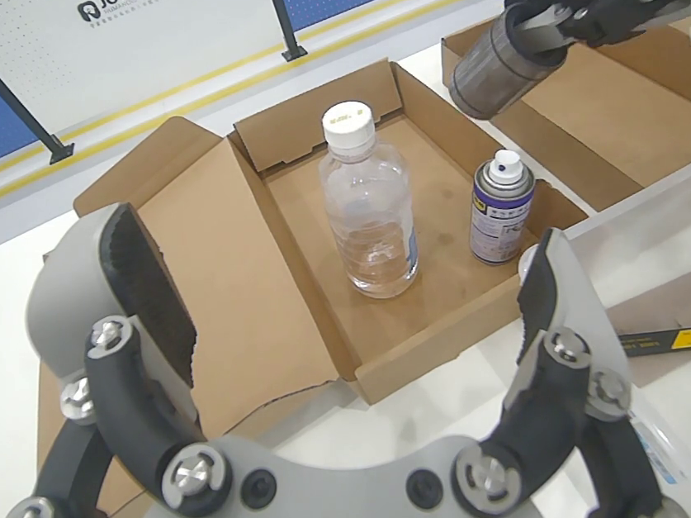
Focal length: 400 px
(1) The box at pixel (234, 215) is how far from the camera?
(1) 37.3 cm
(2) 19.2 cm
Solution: (1)
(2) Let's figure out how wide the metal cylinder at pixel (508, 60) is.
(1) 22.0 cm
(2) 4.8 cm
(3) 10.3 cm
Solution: (2)
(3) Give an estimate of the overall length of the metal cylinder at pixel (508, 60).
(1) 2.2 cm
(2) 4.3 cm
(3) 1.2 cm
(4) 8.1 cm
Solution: (4)
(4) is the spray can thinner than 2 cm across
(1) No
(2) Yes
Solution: (1)
